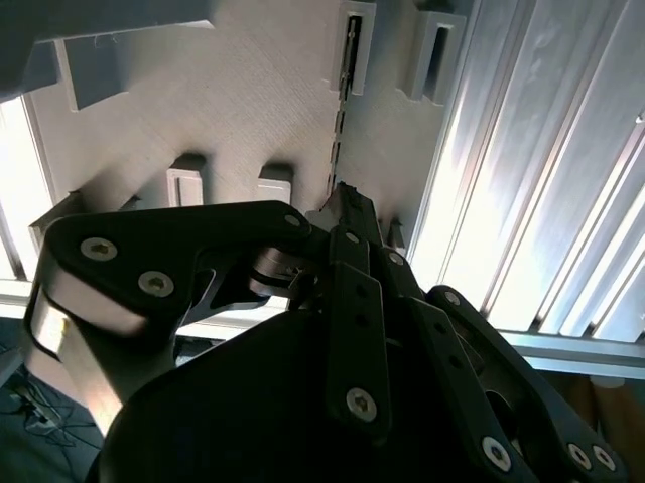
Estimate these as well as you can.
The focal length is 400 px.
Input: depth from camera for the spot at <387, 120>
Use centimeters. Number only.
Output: 20.1
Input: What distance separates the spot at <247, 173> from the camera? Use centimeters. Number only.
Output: 21.7
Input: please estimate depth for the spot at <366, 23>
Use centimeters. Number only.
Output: 15.8
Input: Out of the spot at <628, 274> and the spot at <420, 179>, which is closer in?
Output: spot at <420, 179>
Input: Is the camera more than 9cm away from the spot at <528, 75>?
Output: yes
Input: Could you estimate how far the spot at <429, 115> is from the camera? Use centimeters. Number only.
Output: 19.9
